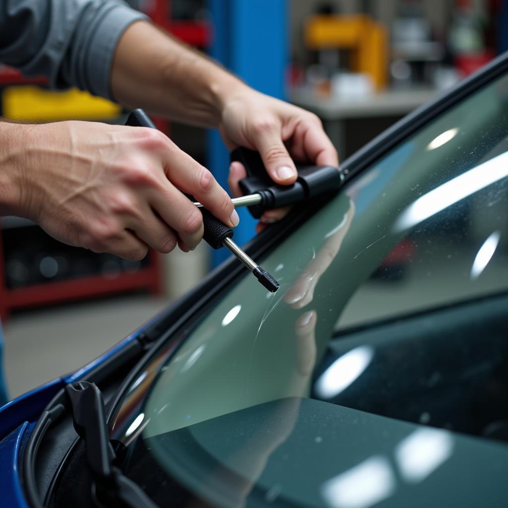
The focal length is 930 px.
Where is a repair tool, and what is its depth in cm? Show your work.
Position in the image: (212, 223)
Endpoints: (131, 113), (272, 292)
Size in pixels = √((272 − 131)² + (292 − 113)²) = 228 px
True size ≈ 17.0 cm
Depth = focal length × true size ÷ size in pixels = 930 × 17.0 ÷ 228 = 69.3 cm
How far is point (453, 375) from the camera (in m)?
0.94
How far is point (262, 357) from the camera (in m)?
0.71
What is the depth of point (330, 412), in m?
0.66
